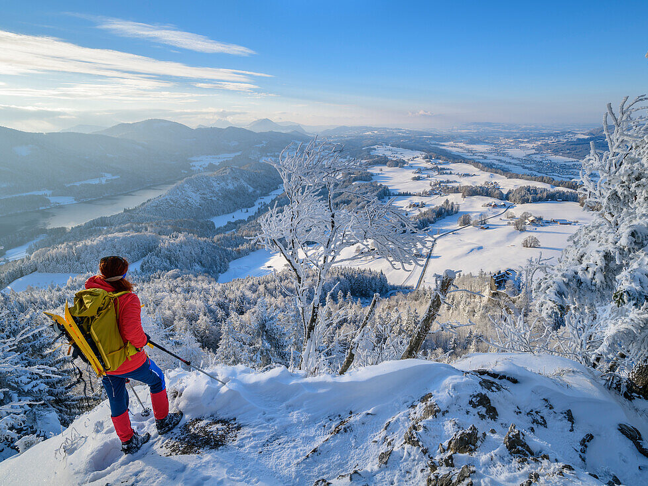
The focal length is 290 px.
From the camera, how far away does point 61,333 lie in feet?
12.4

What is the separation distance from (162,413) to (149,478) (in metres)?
0.93

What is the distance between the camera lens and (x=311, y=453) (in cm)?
336

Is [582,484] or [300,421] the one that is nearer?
[582,484]

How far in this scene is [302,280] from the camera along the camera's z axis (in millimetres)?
8205

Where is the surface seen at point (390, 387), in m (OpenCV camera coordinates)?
(0.96, 2.03, 4.11)

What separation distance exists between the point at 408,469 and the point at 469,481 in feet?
1.96

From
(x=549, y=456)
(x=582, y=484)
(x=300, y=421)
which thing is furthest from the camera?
(x=300, y=421)

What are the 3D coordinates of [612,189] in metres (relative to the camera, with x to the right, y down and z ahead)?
(5.04, -0.93, 4.87)

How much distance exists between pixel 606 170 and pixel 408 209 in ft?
13.6

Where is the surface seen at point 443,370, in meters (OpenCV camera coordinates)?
(1.77, 1.87, 4.24)

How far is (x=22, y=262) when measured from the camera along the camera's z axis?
259 feet

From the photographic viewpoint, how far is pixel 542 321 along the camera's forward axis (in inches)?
346

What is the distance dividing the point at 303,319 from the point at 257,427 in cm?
462

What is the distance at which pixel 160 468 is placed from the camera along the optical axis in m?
3.38

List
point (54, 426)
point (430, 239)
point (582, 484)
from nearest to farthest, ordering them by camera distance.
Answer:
point (582, 484) < point (430, 239) < point (54, 426)

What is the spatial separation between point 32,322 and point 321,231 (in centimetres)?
1862

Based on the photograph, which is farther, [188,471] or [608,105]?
[608,105]

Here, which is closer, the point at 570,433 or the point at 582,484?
the point at 582,484

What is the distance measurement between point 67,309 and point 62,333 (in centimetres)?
57

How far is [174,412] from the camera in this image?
437 cm

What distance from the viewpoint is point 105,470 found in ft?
11.6

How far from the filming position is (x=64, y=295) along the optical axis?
153ft
